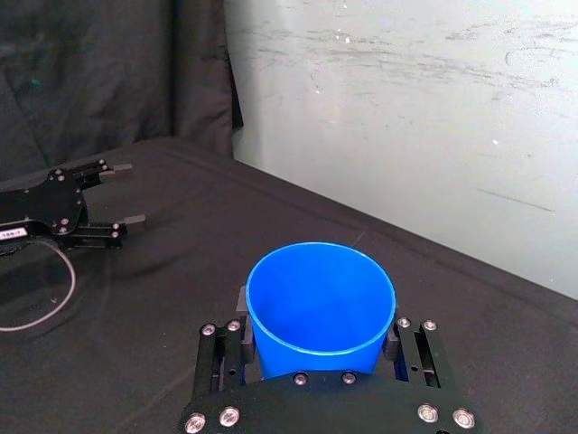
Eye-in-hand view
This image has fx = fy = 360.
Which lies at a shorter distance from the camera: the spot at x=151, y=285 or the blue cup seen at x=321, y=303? the blue cup seen at x=321, y=303
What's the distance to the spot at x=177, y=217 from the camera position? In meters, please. Estimated at 0.512 m.
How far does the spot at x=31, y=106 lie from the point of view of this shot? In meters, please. 0.633 m.
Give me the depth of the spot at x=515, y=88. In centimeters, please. 52.8 cm, roughly.
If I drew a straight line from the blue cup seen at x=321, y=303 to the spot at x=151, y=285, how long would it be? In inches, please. Close to 10.5 in.
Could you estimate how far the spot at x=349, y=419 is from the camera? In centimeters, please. That's 11.0 cm.
